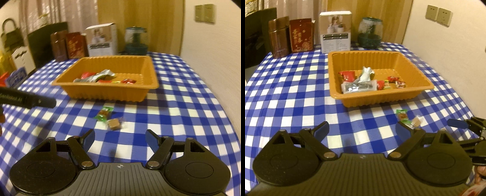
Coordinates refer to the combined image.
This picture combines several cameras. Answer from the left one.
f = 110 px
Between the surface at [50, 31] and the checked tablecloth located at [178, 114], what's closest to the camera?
checked tablecloth located at [178, 114]
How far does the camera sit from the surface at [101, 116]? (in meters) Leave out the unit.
0.237
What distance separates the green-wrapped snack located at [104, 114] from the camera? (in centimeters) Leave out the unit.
24.3
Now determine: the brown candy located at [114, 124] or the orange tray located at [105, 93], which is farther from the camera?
orange tray
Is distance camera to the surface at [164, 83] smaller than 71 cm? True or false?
true
